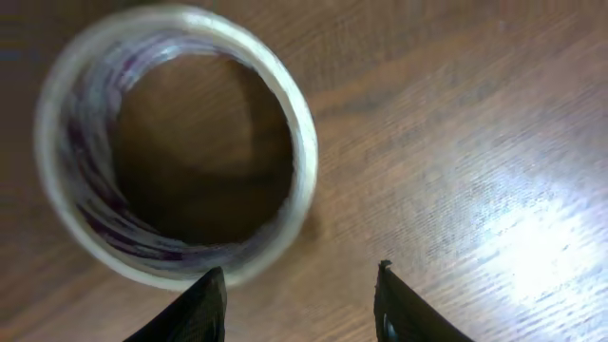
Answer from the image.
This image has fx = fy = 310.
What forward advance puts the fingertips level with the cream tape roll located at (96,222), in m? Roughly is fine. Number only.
0.02
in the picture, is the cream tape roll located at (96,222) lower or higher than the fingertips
higher
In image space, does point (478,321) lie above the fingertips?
no
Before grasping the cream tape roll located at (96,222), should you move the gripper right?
no
